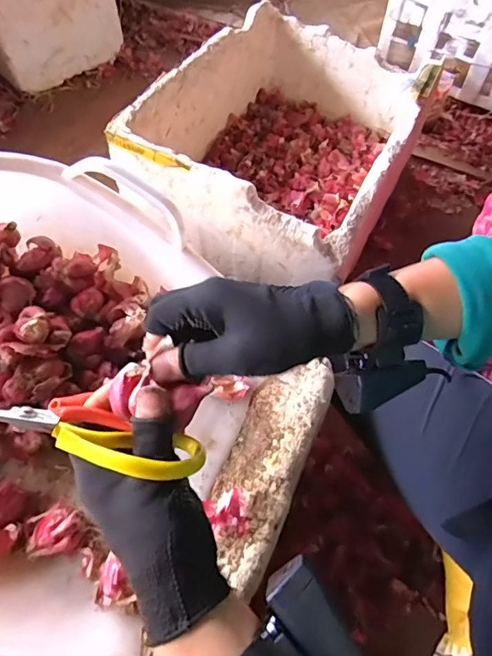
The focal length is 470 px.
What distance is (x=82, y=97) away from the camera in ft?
3.948

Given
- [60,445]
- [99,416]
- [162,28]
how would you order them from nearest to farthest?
[60,445] < [99,416] < [162,28]

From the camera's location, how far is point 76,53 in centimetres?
117.8

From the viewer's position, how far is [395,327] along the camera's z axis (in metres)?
0.324

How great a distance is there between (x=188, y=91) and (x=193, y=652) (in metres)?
0.870

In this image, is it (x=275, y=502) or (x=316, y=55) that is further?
(x=316, y=55)

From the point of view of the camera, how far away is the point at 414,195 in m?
1.086

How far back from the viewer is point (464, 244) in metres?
0.355

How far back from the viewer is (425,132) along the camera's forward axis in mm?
1204

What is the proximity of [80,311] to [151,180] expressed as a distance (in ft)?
1.048

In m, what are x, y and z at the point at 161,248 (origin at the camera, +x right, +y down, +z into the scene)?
(-0.094, -0.093, 0.523)

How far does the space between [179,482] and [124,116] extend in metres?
0.647

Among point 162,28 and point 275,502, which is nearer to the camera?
point 275,502

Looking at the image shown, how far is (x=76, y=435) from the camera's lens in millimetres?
290

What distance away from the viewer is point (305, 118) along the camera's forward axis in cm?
111.3

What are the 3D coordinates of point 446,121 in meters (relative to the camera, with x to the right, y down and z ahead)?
(0.539, -0.560, 1.190)

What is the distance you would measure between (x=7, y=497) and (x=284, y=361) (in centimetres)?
30.3

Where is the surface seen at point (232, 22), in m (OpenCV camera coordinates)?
(-0.039, -0.942, 1.343)

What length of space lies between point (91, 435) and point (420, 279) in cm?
24.3

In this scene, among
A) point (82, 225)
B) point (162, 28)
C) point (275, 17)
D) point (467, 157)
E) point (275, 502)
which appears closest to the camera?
point (275, 502)

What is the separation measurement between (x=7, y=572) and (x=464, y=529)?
41.5cm

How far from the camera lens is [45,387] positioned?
1.506ft

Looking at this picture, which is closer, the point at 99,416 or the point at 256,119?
the point at 99,416
